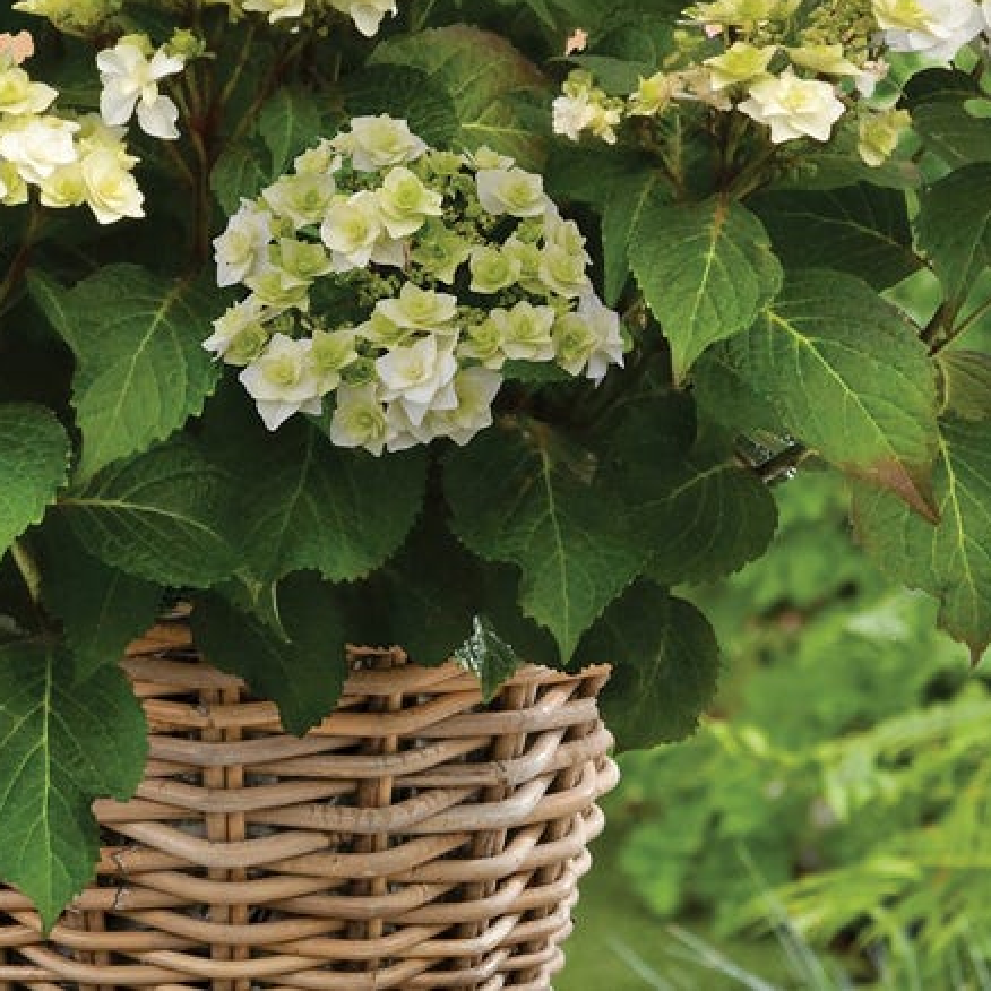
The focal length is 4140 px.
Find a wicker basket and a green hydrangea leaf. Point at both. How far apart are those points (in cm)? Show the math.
Wicker basket: pixel (263, 833), depth ≈ 162.4 cm
Green hydrangea leaf: pixel (41, 765), depth ≈ 152.7 cm
Offset in the image plane ≈ 9.2 cm
Depth offset = 162.4 - 152.7 = 9.7 cm
Distance = sqrt(offset in the image plane^2 + depth offset^2) = sqrt(9.2^2 + 9.7^2) = 13.4 cm
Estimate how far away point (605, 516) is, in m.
1.547
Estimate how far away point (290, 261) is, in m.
1.493
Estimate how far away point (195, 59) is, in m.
1.538
